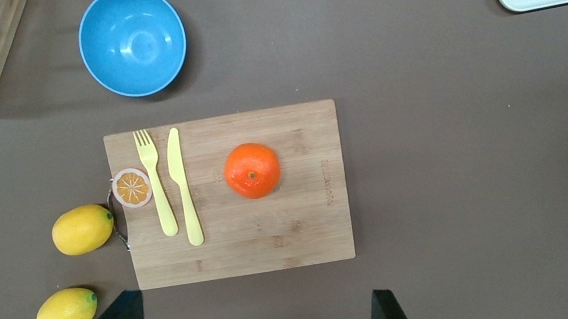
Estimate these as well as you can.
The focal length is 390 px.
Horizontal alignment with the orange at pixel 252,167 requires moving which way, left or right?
left
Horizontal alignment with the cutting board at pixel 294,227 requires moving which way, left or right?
right
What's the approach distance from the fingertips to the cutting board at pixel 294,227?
39.8 cm
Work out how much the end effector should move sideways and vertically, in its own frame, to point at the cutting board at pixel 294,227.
right 2.6 cm; down 8.3 cm
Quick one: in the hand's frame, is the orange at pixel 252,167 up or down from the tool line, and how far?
up 1.3 cm
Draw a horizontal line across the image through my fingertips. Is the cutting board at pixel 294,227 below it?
no
